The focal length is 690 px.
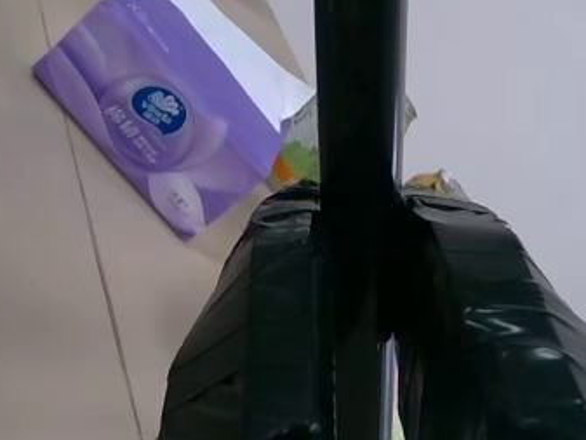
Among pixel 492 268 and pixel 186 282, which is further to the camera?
pixel 186 282

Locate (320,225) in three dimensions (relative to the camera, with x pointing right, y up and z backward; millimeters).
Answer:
(3, -1, -85)

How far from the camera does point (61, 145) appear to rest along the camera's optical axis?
32.3cm

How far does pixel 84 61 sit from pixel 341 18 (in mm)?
265

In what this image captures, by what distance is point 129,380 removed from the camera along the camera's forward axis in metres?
0.272

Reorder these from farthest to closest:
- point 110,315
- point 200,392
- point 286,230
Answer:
point 110,315 → point 286,230 → point 200,392

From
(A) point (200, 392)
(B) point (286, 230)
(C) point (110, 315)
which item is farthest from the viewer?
(C) point (110, 315)

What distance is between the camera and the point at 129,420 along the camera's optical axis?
0.852 feet

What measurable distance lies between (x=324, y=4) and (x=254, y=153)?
0.861 feet

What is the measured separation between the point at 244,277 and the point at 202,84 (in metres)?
0.270

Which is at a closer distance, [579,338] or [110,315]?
[579,338]

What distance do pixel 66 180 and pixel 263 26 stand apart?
1.517 ft

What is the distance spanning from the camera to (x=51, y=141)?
31.7 centimetres

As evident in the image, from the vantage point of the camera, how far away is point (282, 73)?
1.301 ft

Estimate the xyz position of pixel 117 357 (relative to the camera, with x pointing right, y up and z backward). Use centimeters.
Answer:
(-6.9, -5.4, -27.4)

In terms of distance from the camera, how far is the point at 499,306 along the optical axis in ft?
0.210

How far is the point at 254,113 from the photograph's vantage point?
357mm

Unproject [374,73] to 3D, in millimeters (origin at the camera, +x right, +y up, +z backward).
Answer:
(9, 17, -77)

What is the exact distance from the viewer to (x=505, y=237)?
76mm

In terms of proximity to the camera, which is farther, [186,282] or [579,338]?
[186,282]

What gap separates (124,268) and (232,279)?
24.7 cm

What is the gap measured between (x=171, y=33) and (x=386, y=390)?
0.267m

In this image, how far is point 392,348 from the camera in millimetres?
92
